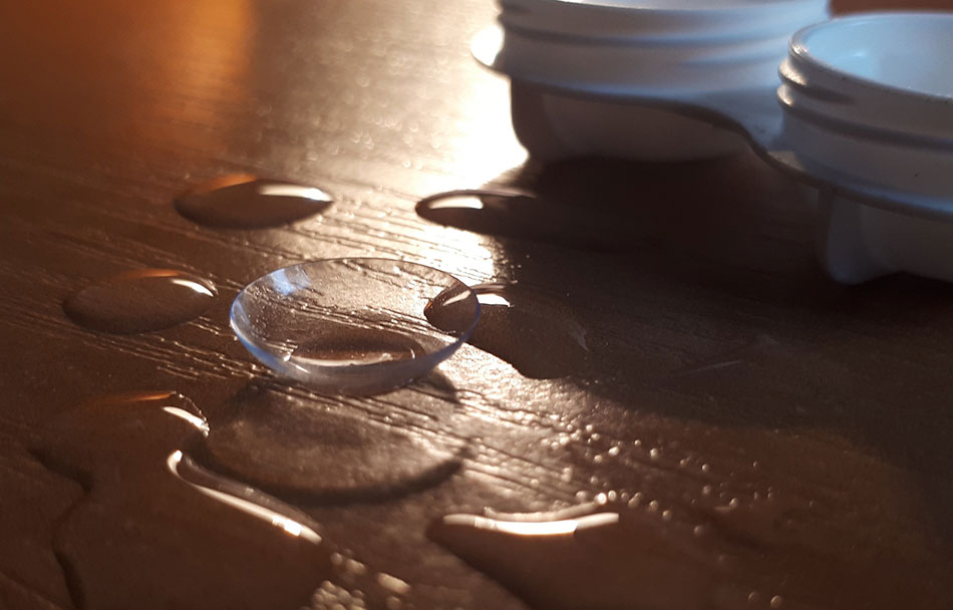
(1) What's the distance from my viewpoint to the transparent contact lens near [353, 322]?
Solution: It's roughly 0.08 m from the lens.
